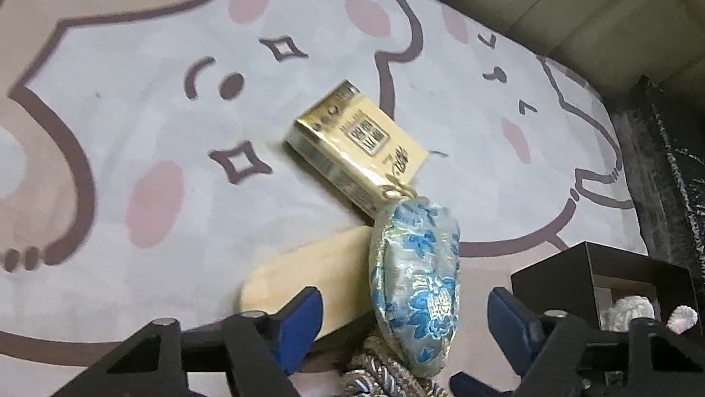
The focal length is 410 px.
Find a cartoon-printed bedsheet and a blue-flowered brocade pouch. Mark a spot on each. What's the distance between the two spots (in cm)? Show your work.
Cartoon-printed bedsheet: at (147, 58), depth ~ 21.4 cm
Blue-flowered brocade pouch: at (414, 242), depth ~ 17.9 cm
Gap across the image ~ 20.3 cm
Depth gap = 21.4 - 17.9 = 3.5 cm
Straight-line distance = sqrt(gap across the image**2 + depth gap**2) = sqrt(20.3**2 + 3.5**2) = 20.6 cm
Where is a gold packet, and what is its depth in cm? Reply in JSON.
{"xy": [344, 135], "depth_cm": 23.6}
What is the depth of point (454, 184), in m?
0.302
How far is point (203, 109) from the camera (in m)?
0.222
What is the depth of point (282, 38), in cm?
27.6
